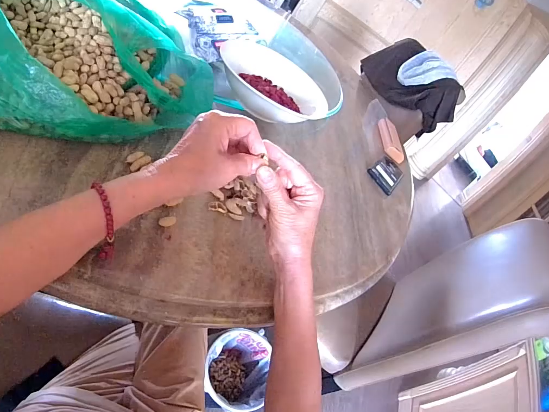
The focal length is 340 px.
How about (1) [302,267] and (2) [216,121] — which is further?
(1) [302,267]

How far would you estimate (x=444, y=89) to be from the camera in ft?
3.790

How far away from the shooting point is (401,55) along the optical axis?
1325 mm

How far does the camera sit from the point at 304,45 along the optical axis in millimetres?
944

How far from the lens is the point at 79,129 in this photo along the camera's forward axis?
317 mm

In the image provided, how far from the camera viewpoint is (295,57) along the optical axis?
2.772ft

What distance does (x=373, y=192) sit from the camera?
0.680 m

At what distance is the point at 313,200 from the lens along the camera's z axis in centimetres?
35.7

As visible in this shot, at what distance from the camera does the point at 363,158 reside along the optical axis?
745 mm

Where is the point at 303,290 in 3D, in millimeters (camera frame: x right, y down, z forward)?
(35, 92, 360)

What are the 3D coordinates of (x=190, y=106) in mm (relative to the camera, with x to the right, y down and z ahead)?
(-110, -137, 432)

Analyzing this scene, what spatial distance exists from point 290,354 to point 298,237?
0.432 ft

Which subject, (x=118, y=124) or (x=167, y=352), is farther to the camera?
(x=167, y=352)

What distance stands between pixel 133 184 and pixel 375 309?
0.868 metres

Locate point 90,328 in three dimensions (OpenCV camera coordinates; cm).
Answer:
(-32.1, 22.6, 50.7)

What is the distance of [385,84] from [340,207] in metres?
1.012

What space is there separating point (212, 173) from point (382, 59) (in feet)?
4.617

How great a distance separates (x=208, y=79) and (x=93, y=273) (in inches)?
11.56

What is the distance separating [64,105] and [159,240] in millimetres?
182

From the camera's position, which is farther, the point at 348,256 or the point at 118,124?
the point at 348,256

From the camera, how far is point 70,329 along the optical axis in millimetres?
478
